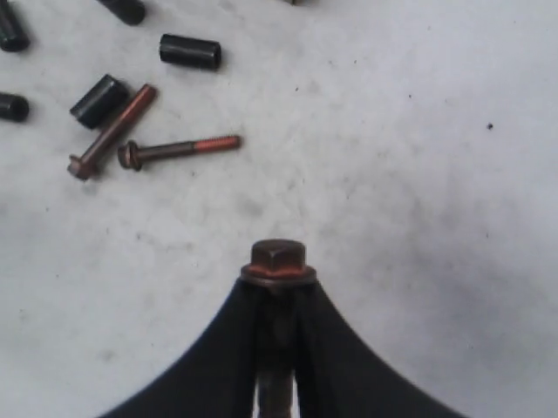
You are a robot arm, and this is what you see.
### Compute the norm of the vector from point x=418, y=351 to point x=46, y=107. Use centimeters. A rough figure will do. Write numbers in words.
Twenty-eight centimetres

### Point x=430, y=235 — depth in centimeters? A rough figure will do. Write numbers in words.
Twenty-six centimetres

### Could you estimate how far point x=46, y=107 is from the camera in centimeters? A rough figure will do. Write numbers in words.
Twenty-eight centimetres

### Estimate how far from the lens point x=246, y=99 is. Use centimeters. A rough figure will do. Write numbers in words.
Twenty-seven centimetres

